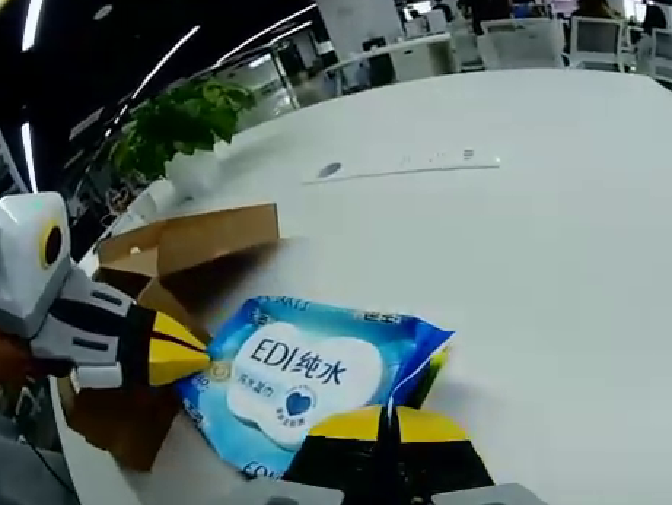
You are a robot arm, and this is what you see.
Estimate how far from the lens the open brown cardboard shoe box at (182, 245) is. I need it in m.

About 0.245 metres

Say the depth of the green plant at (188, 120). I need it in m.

About 0.607 metres

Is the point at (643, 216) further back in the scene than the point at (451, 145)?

No

